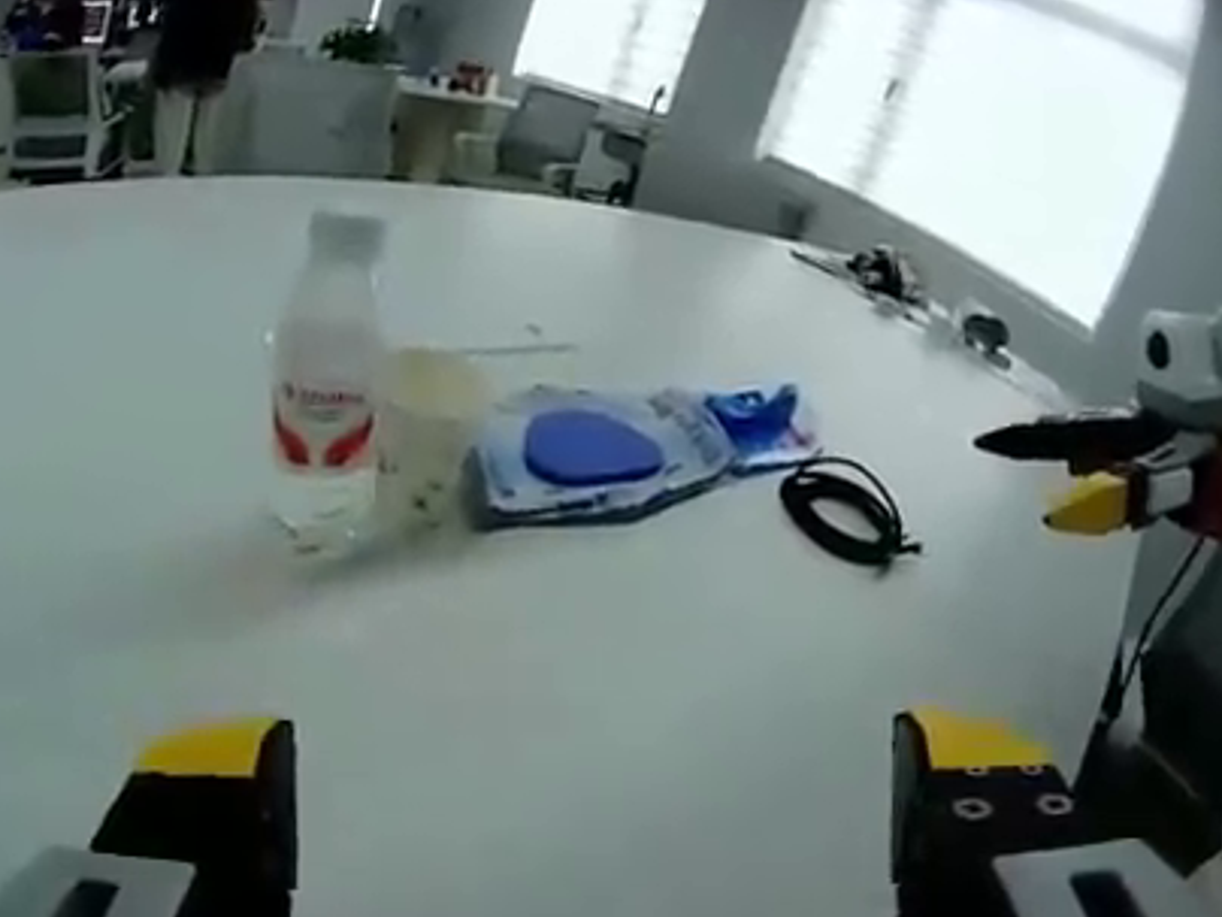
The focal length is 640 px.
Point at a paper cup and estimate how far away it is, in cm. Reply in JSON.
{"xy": [431, 404], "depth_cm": 31.6}
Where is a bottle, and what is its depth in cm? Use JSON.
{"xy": [328, 352], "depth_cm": 24.2}
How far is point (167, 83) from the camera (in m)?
1.803
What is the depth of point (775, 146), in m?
2.687
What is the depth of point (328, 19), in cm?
435.7
